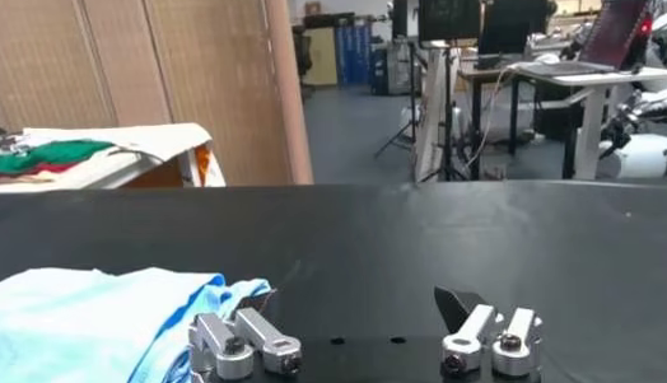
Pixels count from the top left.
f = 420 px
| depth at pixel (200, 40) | 71.9 in |
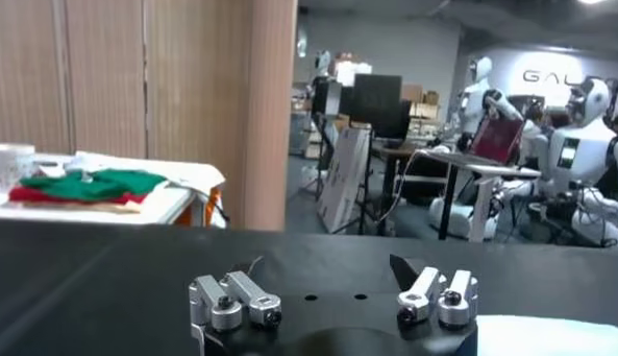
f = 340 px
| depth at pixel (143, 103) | 63.2 in |
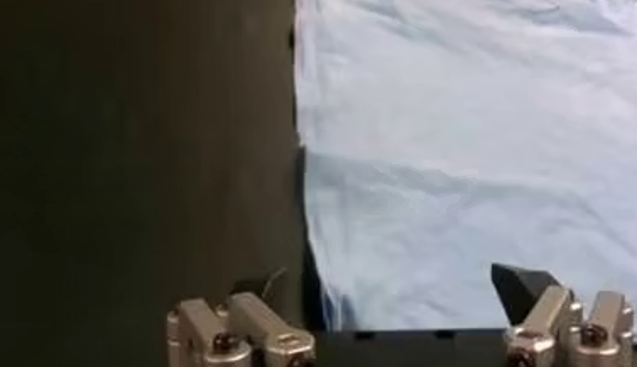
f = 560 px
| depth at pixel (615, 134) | 17.1 in |
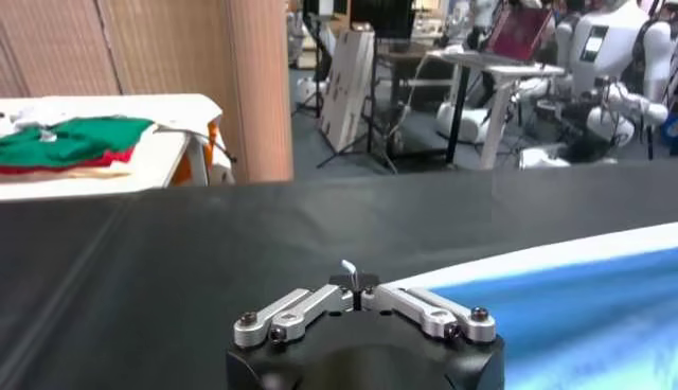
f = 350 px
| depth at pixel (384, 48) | 90.1 in |
